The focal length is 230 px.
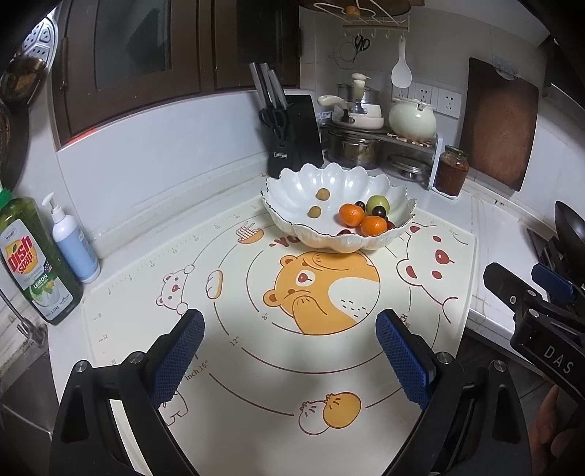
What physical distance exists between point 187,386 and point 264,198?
30.2 centimetres

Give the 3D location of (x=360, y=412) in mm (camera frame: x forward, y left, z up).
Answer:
(174, -71, -165)

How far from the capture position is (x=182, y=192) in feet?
1.527

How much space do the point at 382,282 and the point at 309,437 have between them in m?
0.233

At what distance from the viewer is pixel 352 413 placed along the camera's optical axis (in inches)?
6.89

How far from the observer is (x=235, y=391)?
19.7cm

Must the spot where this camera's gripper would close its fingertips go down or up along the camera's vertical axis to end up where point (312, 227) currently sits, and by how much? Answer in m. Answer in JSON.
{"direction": "up", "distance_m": 0.073}

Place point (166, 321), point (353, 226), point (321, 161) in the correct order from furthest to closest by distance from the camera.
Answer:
point (321, 161)
point (353, 226)
point (166, 321)

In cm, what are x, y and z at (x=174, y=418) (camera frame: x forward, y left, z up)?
(16.3, 12.1, -17.9)

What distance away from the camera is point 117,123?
28.5cm

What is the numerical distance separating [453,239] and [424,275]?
0.540ft

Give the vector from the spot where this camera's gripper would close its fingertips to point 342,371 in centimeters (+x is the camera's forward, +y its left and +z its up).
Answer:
(8.3, -5.7, -9.8)

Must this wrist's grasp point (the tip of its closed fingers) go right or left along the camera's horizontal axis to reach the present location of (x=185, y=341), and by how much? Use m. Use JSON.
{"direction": "left", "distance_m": 0.046}

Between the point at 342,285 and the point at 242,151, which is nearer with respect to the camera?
the point at 342,285

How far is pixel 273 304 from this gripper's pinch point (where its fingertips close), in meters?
0.163

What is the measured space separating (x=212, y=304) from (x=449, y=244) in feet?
1.471

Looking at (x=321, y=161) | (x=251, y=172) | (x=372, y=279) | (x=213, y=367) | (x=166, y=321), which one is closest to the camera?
(x=213, y=367)

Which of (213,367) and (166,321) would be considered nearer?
(213,367)

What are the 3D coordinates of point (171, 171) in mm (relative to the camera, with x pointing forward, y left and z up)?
(432, 264, 171)

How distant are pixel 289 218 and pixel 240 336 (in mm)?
239

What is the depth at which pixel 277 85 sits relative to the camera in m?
0.399

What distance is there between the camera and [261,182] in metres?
0.589

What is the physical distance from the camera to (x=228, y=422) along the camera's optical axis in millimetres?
168

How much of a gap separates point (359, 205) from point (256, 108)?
0.384 meters

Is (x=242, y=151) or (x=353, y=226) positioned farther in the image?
(x=242, y=151)

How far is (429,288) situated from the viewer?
293mm

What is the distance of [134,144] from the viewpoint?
13.16 inches
